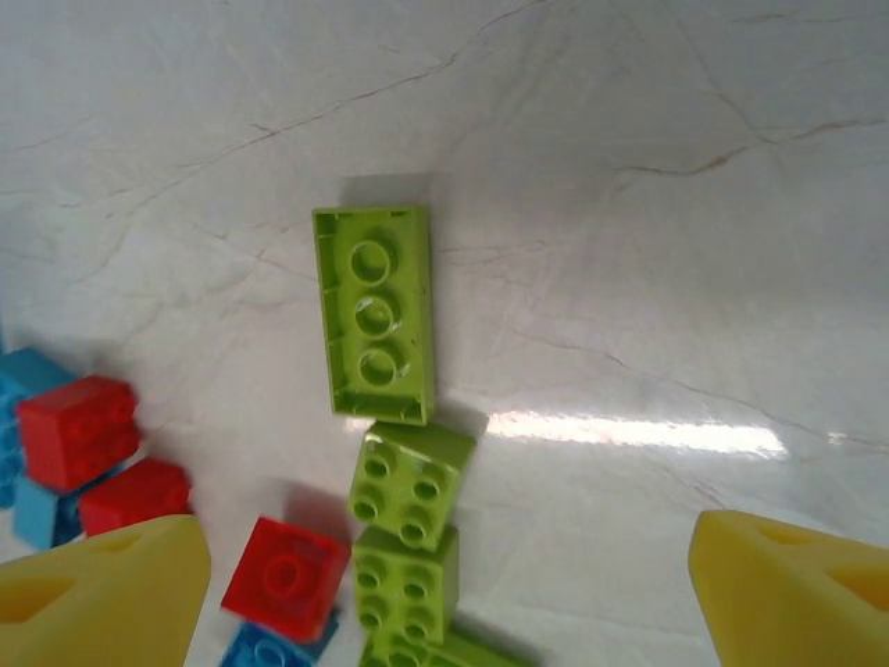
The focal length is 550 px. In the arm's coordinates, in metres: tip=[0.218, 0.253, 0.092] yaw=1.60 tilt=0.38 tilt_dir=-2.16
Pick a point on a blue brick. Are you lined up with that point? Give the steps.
Blue brick: at (257, 646)
Where the gripper would land: (525, 390)
Error right in the picture ≈ -0.094 m
Error up in the picture ≈ -0.104 m
Picture right, in the arm's axes = (cos(yaw), sin(yaw)) = (cos(1.60), sin(1.60)) = (-0.029, 1.000)
Picture up, in the arm's axes = (-sin(yaw), cos(yaw)) = (-1.000, -0.029)
Move = error right × picture right + error up × picture up = -0.094 × (-0.029, 1.000) + (-0.104) × (-1.000, -0.029) = (0.107, -0.091) m
Goal = tip + move = (0.218, 0.253) + (0.107, -0.091) = (0.325, 0.162) m
Distance to move = √(0.107² + (-0.091)²) = 0.140 m
Lined up (within 0.02 m)? 0.140 ≥ 0.02, so no
